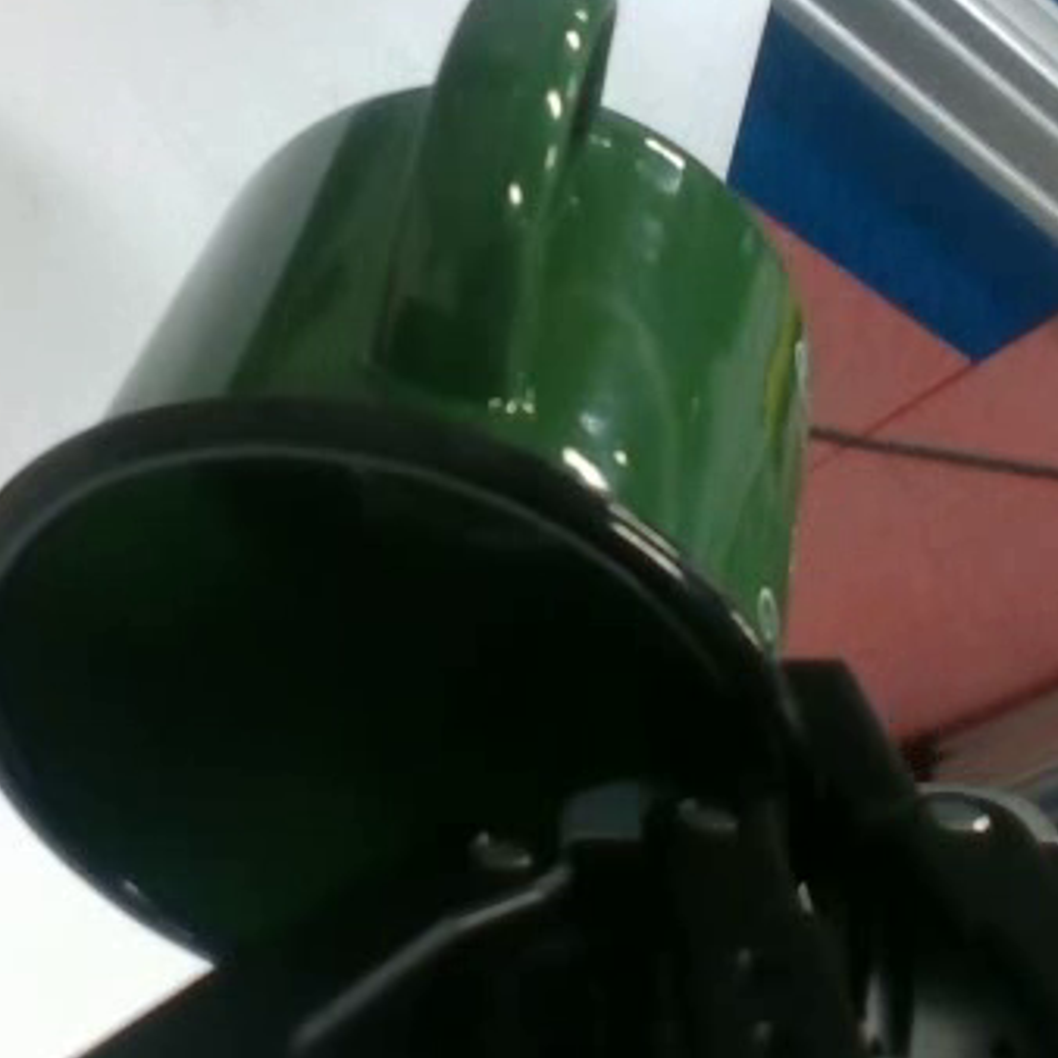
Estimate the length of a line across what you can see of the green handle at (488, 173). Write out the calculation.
Actual span ≈ 1.2 cm
Edge pixels: (417, 155), (556, 191)
Apparent span = √((556 − 417)² + (191 − 155)²) = 144 px
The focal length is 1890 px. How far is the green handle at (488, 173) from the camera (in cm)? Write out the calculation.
Distance from the camera = focal length × actual span ÷ apparent span = 1890 × 1.2 ÷ 144 = 15.8 cm
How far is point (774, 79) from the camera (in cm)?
95.8
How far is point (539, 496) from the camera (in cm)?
14.6
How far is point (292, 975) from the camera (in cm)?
12.3
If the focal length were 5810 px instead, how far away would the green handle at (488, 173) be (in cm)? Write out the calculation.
Distance from the camera = focal length × actual span ÷ apparent span = 5810 × 1.2 ÷ 144 = 48.4 cm
